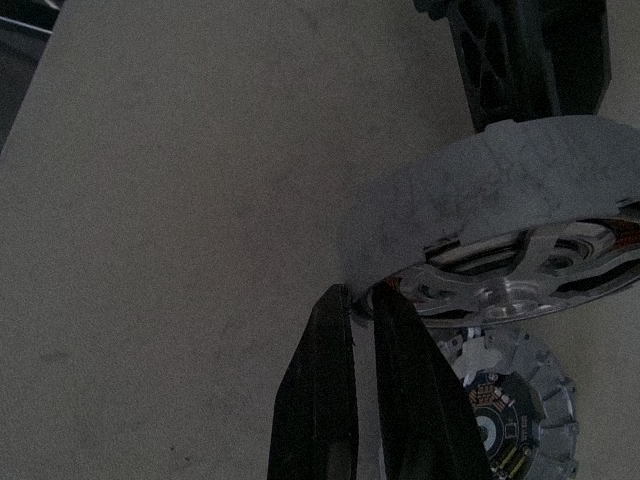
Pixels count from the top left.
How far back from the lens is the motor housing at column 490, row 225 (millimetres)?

66

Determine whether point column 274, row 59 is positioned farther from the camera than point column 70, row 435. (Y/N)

Y

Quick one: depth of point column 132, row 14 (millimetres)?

167

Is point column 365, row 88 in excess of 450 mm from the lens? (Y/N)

N

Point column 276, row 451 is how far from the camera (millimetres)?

61

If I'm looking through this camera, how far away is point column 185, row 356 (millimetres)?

149

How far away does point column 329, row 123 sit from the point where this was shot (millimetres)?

185

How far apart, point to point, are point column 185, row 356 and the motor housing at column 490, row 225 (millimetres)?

125

